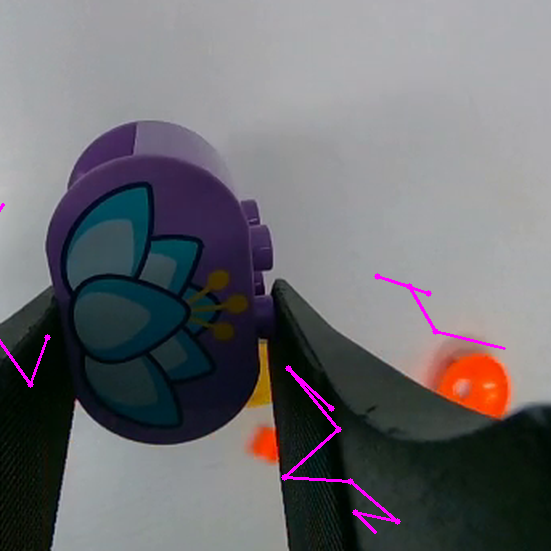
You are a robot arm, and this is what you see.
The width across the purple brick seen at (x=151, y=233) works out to 44 millimeters.
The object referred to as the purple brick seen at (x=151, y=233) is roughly 69 millimeters long.
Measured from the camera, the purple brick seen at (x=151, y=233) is 120 millimeters away.
